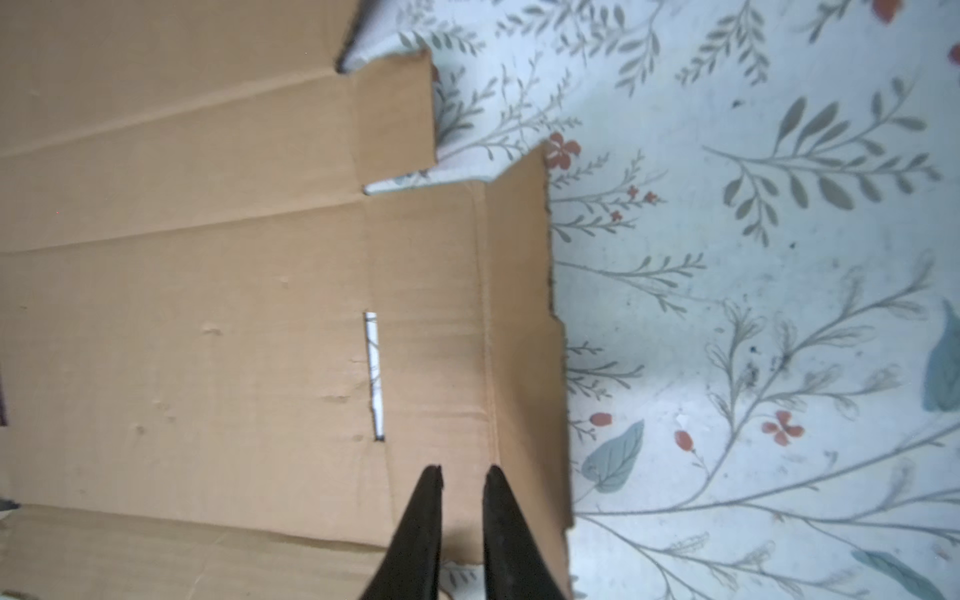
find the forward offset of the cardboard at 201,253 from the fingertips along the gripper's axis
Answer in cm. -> 10.5
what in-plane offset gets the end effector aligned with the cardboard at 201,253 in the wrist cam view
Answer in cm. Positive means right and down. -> (-13.4, -2.6)
